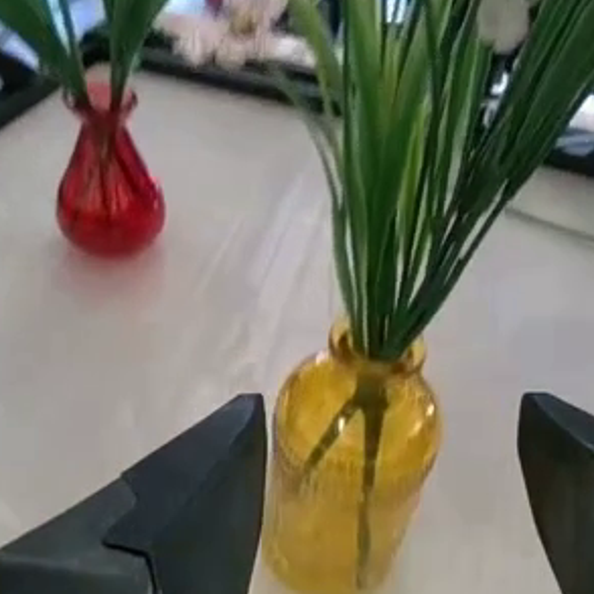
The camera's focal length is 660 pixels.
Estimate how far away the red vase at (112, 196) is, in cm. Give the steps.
Physical size: about 10.3 cm
Edge pixels: (100, 253), (135, 95)
Apparent size = sqrt((135 - 100)^2 + (253 - 95)^2) = 162 px
Distance = focal length * physical size / apparent size = 660 * 10.3 / 162 = 42.0 cm
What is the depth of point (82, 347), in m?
0.375
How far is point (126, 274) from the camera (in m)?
0.427
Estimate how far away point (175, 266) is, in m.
0.442
